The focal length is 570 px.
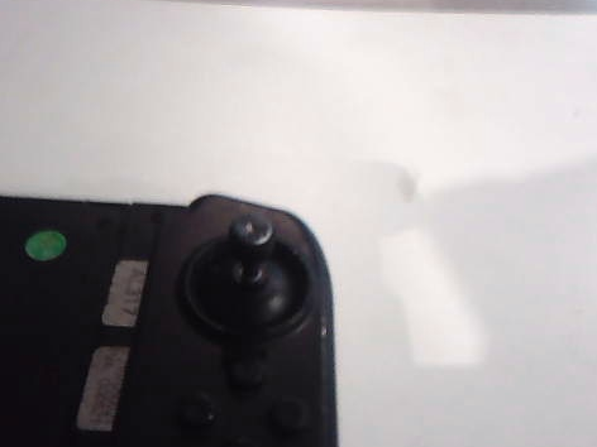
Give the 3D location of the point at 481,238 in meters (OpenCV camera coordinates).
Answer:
(0.064, 0.005, 0.205)

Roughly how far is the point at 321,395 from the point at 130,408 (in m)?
0.041

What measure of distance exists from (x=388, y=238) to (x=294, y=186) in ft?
0.130

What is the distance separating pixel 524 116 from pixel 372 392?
0.473 ft

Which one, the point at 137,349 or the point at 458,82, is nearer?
the point at 137,349

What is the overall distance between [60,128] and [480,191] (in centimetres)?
16.1

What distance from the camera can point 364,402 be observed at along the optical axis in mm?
163

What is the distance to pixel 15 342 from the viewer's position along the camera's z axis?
0.437ft

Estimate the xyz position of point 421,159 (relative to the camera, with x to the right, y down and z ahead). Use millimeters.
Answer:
(48, -25, 227)

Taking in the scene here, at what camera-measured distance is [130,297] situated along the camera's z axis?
14.3 cm

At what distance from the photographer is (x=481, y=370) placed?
0.172m

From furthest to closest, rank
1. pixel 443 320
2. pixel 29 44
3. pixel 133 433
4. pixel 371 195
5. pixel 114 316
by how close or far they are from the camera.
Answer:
pixel 29 44, pixel 371 195, pixel 443 320, pixel 114 316, pixel 133 433

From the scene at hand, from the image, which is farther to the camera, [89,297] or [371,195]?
[371,195]

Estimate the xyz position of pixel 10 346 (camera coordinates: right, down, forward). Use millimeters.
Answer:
(-68, 29, 132)

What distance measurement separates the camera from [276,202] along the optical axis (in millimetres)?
207

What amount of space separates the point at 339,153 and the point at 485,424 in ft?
0.365

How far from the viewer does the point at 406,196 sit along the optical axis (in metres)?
0.214

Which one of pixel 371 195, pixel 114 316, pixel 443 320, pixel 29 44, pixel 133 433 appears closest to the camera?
pixel 133 433

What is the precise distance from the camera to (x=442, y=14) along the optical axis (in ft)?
0.959

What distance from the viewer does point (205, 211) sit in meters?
0.152

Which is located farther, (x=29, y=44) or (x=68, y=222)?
(x=29, y=44)

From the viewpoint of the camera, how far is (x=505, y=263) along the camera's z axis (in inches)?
7.81

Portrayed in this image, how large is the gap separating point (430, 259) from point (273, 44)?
12.9 centimetres
